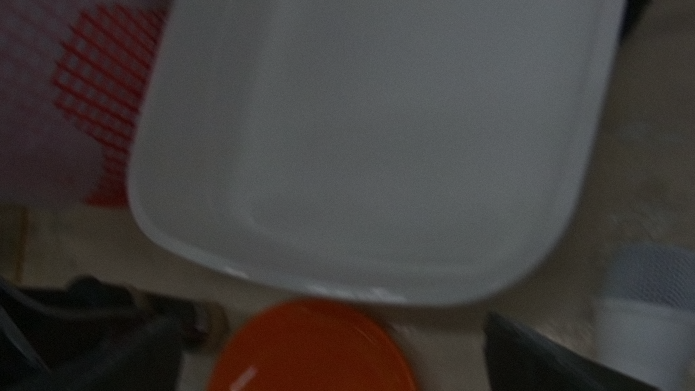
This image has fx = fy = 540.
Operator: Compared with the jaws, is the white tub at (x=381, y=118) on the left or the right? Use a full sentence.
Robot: Measured against the claw, the white tub at (x=381, y=118) lies right.
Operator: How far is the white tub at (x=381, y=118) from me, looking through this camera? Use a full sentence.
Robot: The distance from the camera to the white tub at (x=381, y=118) is 36.2 cm.
